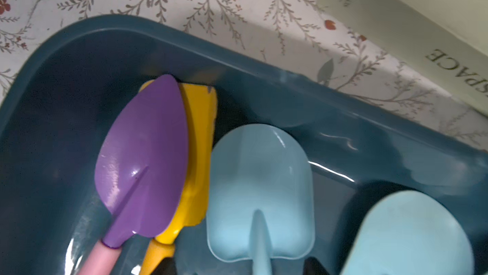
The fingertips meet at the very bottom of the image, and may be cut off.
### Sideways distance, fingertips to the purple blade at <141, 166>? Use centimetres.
It's 6.3 centimetres to the left.

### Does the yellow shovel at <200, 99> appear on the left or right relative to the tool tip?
Hmm, left.

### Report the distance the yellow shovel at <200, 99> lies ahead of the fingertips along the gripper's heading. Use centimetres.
Around 7.1 centimetres to go.

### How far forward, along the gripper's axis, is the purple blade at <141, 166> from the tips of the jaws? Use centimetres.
Roughly 6.3 centimetres ahead of the tips.

